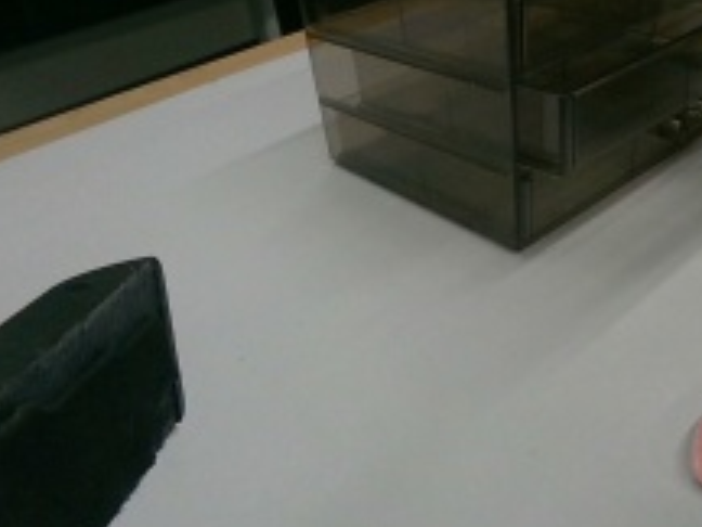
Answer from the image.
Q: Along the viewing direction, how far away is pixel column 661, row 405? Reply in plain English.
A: The depth is 21.1 cm.
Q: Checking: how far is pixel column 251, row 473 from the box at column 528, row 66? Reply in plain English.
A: Looks like 16.7 cm.
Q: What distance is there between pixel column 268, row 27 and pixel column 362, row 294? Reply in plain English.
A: Roughly 156.4 cm in a straight line.
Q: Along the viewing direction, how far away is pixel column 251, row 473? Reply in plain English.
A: It's 21.9 cm away.
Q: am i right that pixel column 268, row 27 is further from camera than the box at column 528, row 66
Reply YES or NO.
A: YES
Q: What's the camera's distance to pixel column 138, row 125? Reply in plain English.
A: Its depth is about 47.5 cm.
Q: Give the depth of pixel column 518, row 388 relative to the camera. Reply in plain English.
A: I'd estimate 22.8 cm.
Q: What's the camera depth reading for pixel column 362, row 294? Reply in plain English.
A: 28.7 cm.
